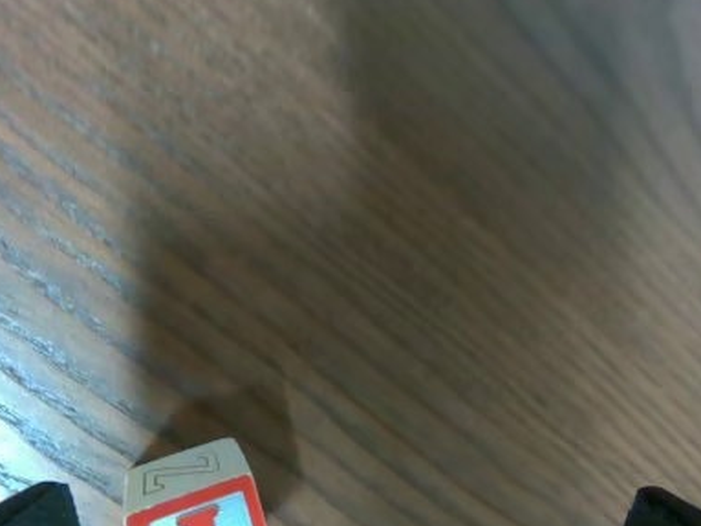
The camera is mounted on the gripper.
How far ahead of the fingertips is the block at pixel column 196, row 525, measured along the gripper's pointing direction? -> 29 mm.
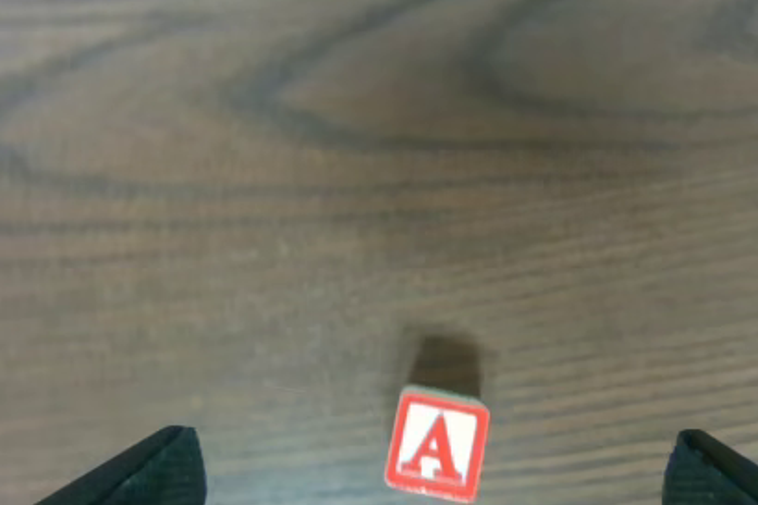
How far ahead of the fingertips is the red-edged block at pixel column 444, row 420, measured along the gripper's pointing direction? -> 82 mm.
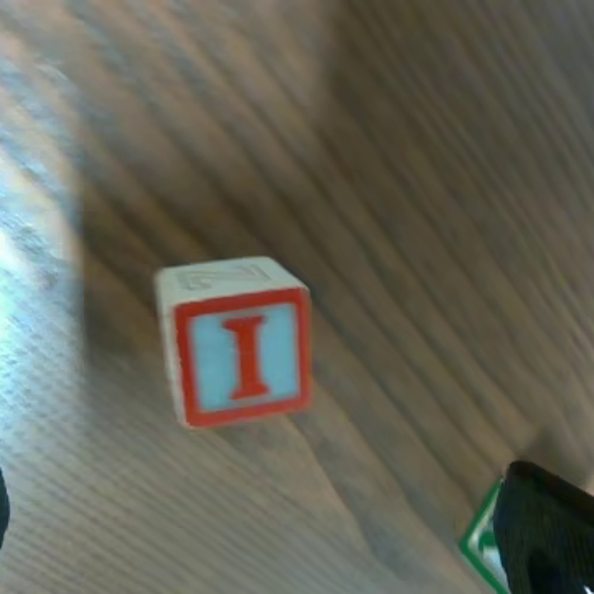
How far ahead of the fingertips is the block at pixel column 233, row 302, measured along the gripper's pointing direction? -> 30 mm.
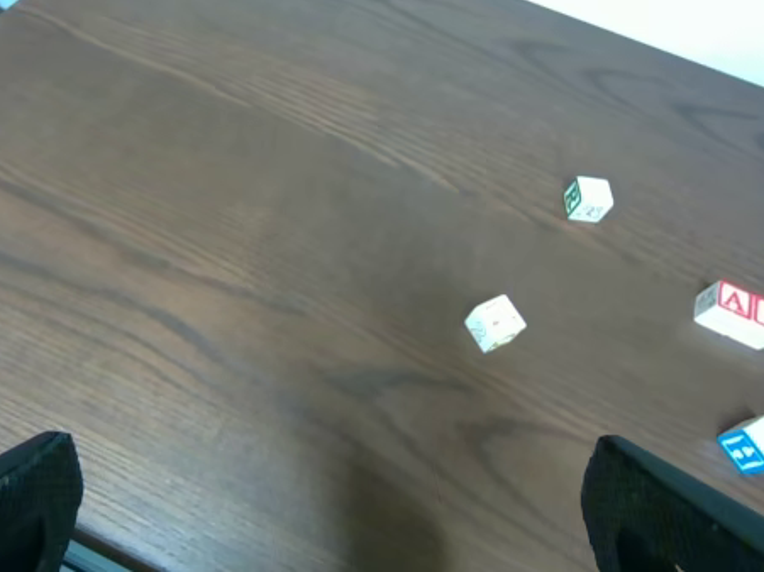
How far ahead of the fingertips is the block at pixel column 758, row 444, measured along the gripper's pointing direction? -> 229 mm.
